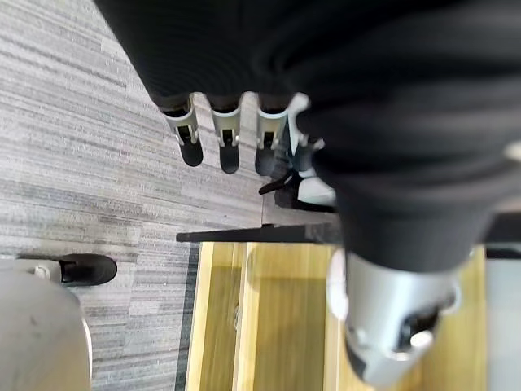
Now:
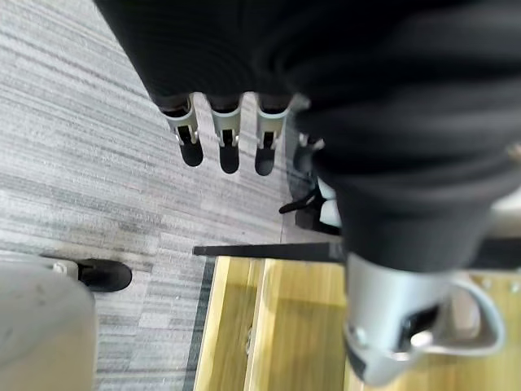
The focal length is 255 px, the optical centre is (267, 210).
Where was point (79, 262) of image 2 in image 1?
[60, 259]
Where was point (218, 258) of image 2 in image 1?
[202, 243]
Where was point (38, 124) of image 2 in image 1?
[0, 117]
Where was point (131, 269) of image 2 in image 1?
[115, 261]
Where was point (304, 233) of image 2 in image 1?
[283, 212]
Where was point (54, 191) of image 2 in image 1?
[24, 188]
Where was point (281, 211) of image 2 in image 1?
[260, 192]
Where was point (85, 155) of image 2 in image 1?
[54, 148]
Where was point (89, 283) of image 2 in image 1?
[73, 278]
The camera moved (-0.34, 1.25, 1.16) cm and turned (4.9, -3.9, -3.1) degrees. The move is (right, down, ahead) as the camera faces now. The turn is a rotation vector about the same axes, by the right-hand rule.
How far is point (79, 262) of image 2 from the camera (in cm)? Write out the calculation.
In image 1: (60, 259)
Lens distortion: small
Corrected for the turn = (60, 259) rotated by (-4.9, 3.9, 3.1) degrees = (81, 268)
Disparity in y = 268 - 262 = 6 px, too small to triangulate
Depth ≈ 49.9 cm
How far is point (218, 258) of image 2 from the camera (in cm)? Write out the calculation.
In image 1: (202, 243)
Lens distortion: small
Corrected for the turn = (202, 243) rotated by (-4.9, 3.9, 3.1) degrees = (217, 262)
Disparity in y = 262 - 258 = 4 px, too small to triangulate
Depth ≈ 58.9 cm
